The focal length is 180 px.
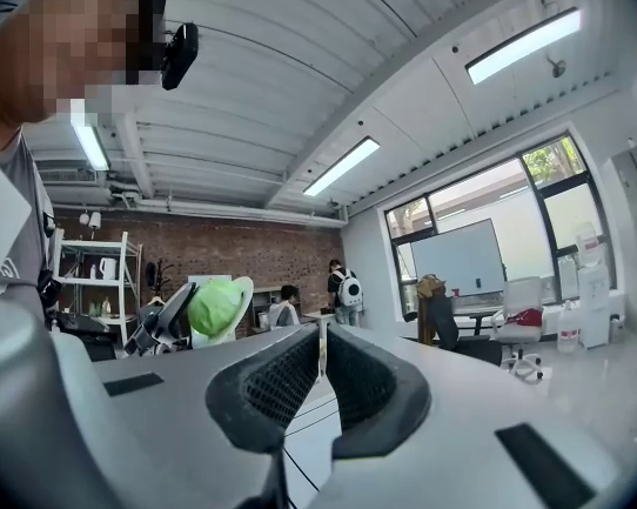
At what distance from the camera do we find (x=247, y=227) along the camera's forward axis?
117.91 inches

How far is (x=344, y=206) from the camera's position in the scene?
12.712 feet

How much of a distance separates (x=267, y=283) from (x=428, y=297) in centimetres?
247.8

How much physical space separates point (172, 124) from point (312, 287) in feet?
10.968

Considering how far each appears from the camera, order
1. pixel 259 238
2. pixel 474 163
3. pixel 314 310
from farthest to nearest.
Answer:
pixel 314 310 → pixel 259 238 → pixel 474 163

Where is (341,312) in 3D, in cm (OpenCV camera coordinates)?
(37.6, 95.3, 286.3)

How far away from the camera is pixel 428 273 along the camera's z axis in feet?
7.554

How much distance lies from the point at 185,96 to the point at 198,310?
6.157 ft

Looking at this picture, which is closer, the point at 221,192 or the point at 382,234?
the point at 221,192

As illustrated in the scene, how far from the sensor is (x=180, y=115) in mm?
1122

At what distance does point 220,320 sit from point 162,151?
246.4 cm

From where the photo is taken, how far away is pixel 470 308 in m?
2.361

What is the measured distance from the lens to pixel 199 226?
2.521 m

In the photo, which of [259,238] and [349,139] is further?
[259,238]

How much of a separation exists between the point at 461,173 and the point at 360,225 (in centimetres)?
221.1

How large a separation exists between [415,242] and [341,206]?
1.935 metres

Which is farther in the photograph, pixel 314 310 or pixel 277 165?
pixel 314 310

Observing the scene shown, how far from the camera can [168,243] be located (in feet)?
7.264

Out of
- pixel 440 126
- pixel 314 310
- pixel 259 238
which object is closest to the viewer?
pixel 440 126

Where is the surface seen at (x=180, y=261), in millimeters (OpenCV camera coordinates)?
(-2078, 142, 2283)

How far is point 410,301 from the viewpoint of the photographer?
3238 millimetres

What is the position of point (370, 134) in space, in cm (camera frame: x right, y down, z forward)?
(61.9, -139.2, 175.7)

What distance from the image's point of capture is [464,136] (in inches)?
67.80
